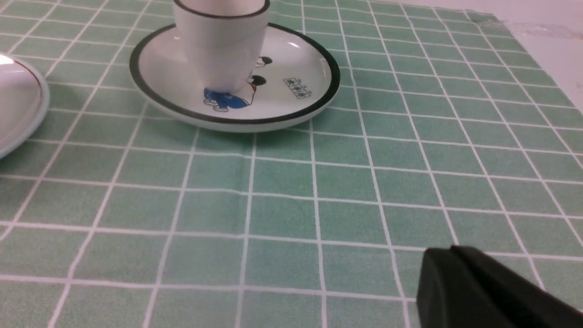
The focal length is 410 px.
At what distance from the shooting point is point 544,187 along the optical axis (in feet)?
1.105

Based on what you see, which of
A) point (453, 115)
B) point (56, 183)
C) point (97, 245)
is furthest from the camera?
point (453, 115)

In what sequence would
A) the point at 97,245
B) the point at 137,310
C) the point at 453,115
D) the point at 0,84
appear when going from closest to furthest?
the point at 137,310 → the point at 97,245 → the point at 0,84 → the point at 453,115

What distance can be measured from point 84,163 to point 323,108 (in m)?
0.190

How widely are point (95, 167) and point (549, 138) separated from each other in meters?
0.393

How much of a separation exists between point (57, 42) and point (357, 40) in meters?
0.326

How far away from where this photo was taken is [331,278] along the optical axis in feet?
0.829

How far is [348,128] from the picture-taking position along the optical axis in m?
0.368

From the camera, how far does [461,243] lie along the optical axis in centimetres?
28.5

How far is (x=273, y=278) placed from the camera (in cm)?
24.8

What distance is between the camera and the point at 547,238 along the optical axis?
0.973 feet

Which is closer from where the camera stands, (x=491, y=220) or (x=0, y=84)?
(x=491, y=220)

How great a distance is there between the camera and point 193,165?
31.2 cm

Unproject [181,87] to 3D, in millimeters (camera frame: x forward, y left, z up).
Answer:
(375, 106, 76)

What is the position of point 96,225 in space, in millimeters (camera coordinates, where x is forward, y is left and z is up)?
(262, 128, -34)

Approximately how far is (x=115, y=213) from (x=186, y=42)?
15.2 cm

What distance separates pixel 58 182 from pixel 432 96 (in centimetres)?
34.2

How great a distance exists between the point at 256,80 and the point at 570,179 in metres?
0.290

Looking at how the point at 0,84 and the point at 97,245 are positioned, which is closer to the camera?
the point at 97,245

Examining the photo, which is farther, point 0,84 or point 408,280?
point 0,84

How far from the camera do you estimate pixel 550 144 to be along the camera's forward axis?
0.383 metres

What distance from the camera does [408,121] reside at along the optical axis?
0.385 meters

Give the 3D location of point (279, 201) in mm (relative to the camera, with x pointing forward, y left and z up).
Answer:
(295, 14, -21)
